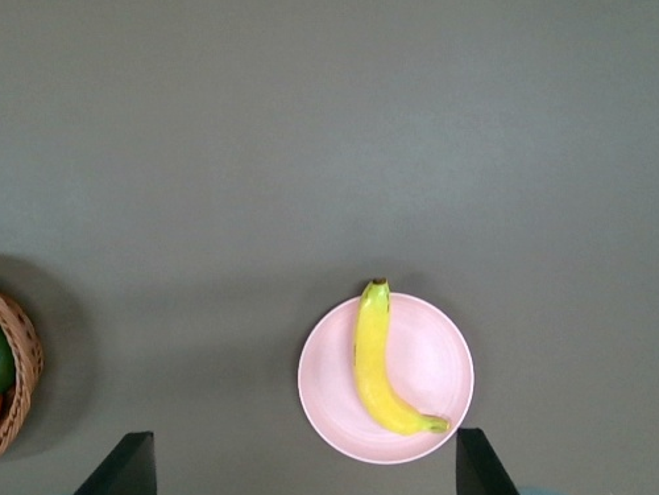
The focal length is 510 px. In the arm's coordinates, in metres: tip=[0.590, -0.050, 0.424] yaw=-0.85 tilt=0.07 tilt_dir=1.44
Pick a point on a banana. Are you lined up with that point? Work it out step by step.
Banana: pixel (386, 408)
Going straight down, the gripper lands at: (344, 282)
Offset right in the image: about 0.046 m
Offset up in the image: about -0.139 m
Image right, in the arm's axes = (cos(yaw), sin(yaw)) = (cos(-0.85), sin(-0.85)) = (0.660, -0.751)
Image up, in the arm's axes = (-sin(yaw), cos(yaw)) = (0.751, 0.660)
Move = offset right * image right + offset up * image up = 0.046 * (0.660, -0.751) + (-0.139) * (0.751, 0.660) = (-0.074, -0.126) m
New position = tip + move = (0.590, -0.050) + (-0.074, -0.126) = (0.516, -0.176) m
Length of the move = sqrt((-0.074)^2 + (-0.126)^2) = 0.146 m
Lined up (within 0.02 m)? 0.146 >= 0.02, so no
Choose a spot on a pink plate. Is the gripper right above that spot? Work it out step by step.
Pink plate: pixel (431, 372)
Going straight down, the gripper lands at: (344, 282)
Offset right in the image: about 0.100 m
Offset up in the image: about -0.106 m
Image right, in the arm's axes = (cos(yaw), sin(yaw)) = (cos(-0.85), sin(-0.85)) = (0.660, -0.751)
Image up, in the arm's axes = (-sin(yaw), cos(yaw)) = (0.751, 0.660)
Move = offset right * image right + offset up * image up = 0.100 * (0.660, -0.751) + (-0.106) * (0.751, 0.660) = (-0.014, -0.145) m
New position = tip + move = (0.590, -0.050) + (-0.014, -0.145) = (0.576, -0.195) m
Length of the move = sqrt((-0.014)^2 + (-0.145)^2) = 0.146 m
Lined up (within 0.02 m)? 0.146 >= 0.02, so no
